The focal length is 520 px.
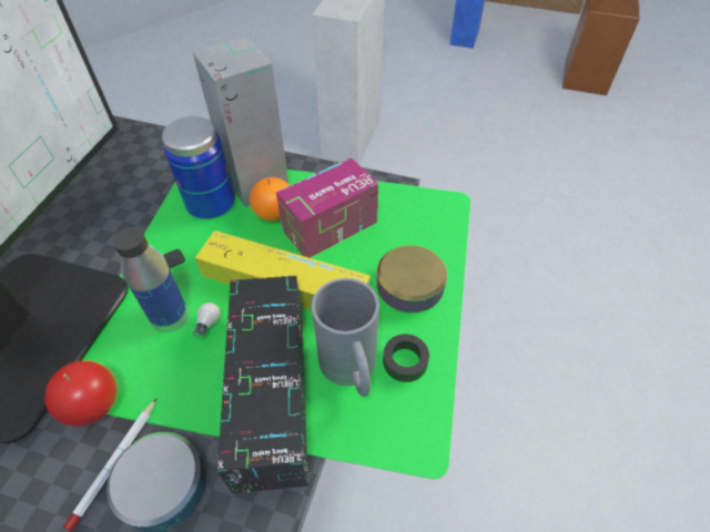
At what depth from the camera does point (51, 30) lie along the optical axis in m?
0.545

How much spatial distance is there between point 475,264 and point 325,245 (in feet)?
3.758

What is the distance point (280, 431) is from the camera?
0.467 meters

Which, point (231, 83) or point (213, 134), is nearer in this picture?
point (231, 83)

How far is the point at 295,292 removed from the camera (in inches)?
22.10

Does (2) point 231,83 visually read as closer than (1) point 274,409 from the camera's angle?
No

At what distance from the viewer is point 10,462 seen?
0.524 meters

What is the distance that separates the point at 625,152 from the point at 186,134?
77.34 inches

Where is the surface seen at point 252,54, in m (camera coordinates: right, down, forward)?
(-0.121, -0.249, 0.613)

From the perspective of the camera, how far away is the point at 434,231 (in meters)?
0.711

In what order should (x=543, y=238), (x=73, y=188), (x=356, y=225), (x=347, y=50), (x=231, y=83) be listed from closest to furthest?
(x=231, y=83)
(x=356, y=225)
(x=73, y=188)
(x=347, y=50)
(x=543, y=238)

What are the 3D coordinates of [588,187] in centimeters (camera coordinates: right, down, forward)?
(88.3, -29.6, 196.4)

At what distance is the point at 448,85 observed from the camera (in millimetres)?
2382

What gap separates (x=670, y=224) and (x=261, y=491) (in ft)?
6.055

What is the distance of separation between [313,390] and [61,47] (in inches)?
18.20

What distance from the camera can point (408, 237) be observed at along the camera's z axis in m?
0.704

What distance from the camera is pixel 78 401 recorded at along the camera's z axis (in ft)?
1.655

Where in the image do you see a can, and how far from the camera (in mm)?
(411, 278), 617 mm

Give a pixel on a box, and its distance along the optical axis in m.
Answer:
(263, 388), 0.492 m
